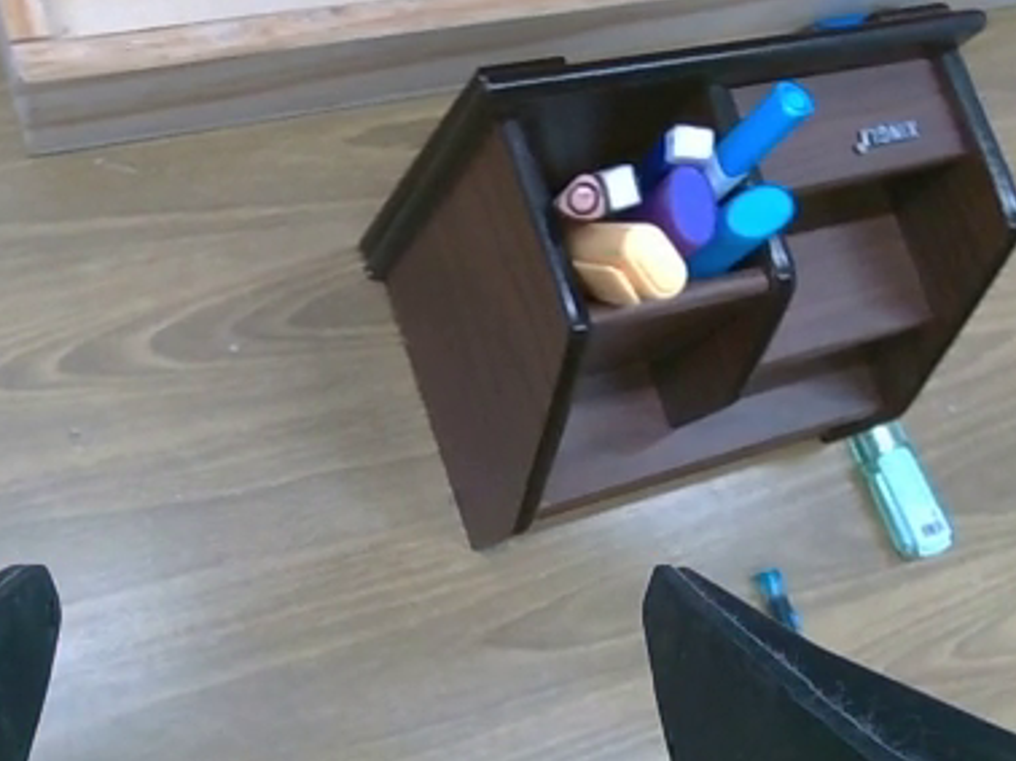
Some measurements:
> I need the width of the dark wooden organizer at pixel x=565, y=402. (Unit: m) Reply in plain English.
To fit around the dark wooden organizer at pixel x=565, y=402, the fingers should spread 0.223 metres.
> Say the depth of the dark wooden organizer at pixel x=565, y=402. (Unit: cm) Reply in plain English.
Along the camera's viewing axis, the dark wooden organizer at pixel x=565, y=402 is 33.1 centimetres out.
